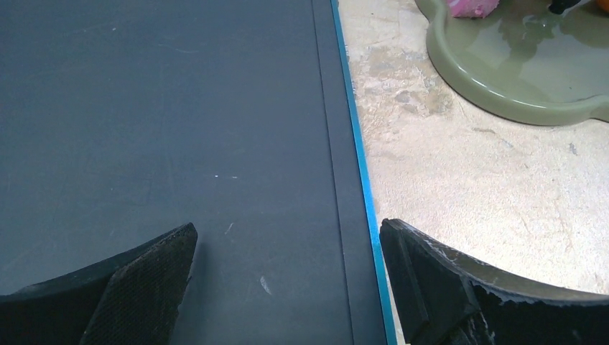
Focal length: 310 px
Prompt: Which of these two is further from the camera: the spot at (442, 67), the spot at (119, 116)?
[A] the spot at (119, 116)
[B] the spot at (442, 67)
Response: [B]

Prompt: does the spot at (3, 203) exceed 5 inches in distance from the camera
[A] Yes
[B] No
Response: [A]

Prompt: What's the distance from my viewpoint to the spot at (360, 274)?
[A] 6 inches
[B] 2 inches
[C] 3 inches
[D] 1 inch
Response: [A]

